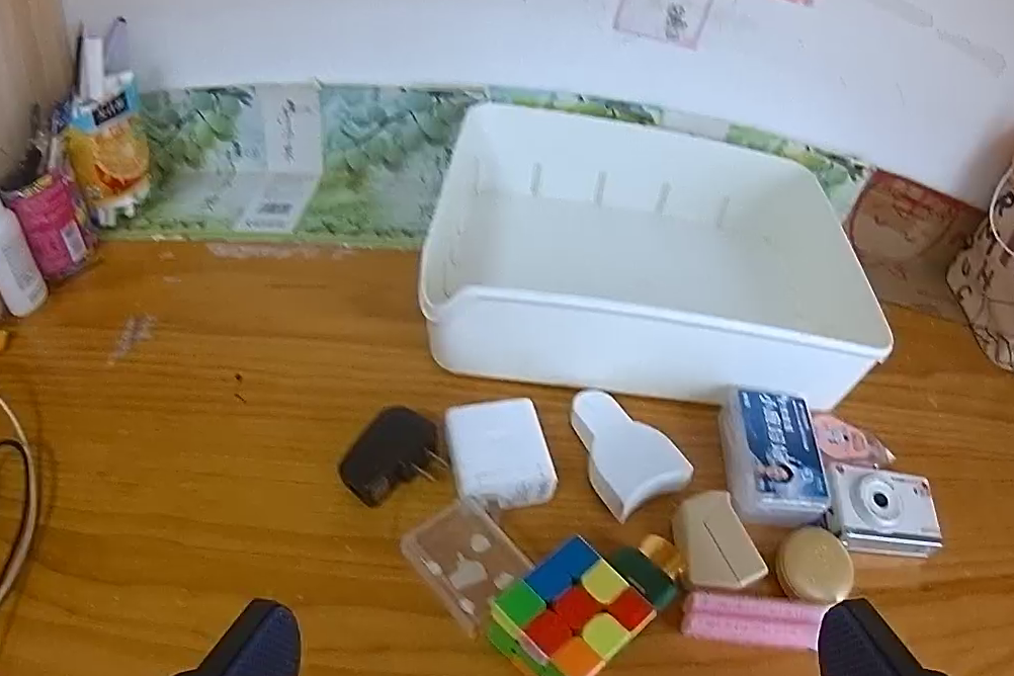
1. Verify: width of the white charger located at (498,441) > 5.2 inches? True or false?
false
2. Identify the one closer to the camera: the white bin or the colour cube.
colour cube
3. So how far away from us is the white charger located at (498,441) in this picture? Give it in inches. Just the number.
13.8
